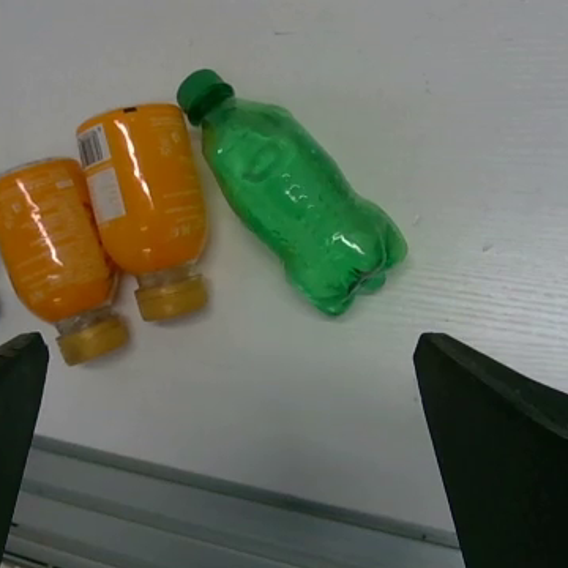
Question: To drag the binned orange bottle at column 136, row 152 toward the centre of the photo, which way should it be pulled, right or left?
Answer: right

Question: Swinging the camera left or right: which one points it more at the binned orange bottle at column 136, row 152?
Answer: left

